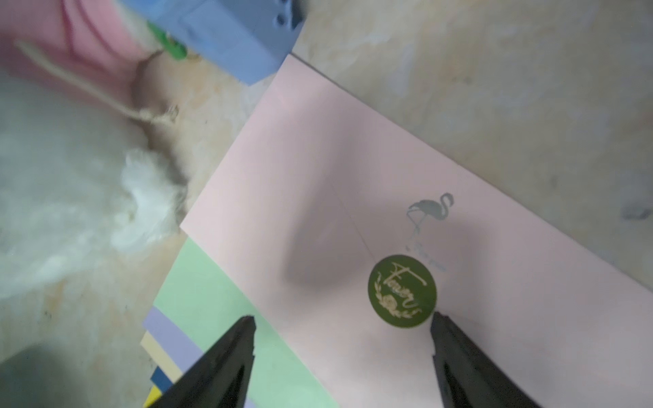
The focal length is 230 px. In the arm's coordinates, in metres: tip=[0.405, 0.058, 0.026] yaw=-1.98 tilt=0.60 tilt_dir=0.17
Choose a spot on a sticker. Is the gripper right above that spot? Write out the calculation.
Sticker: pixel (402, 291)
Going straight down, the gripper lands at: (350, 310)
Gap right in the picture ≈ 0.024 m
Gap up in the picture ≈ 0.012 m
Picture right, in the arm's axes = (cos(yaw), sin(yaw)) = (cos(-1.98), sin(-1.98)) = (-0.398, -0.917)
Picture up, in the arm's axes = (-sin(yaw), cos(yaw)) = (0.917, -0.398)
Move = gap right * picture right + gap up * picture up = 0.024 * (-0.398, -0.917) + 0.012 * (0.917, -0.398) = (0.001, -0.027) m
Target = tip + move = (0.405, 0.058) + (0.001, -0.027) = (0.406, 0.031) m
Length of the move = sqrt(0.001^2 + (-0.027)^2) = 0.027 m
Lined up (within 0.02 m)? 0.027 >= 0.02, so no
